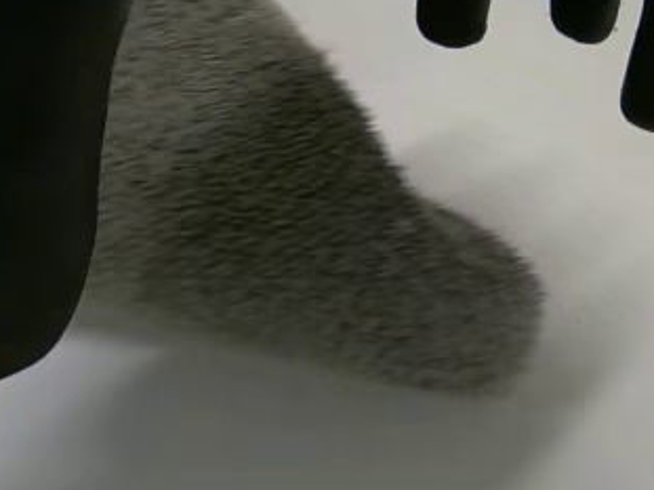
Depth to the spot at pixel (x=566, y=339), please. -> about 300 mm
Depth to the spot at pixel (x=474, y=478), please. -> about 257 mm
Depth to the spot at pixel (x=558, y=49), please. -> about 391 mm
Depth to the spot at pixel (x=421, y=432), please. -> about 261 mm
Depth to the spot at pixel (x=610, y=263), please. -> about 328 mm
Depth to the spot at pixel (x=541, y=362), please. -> about 291 mm
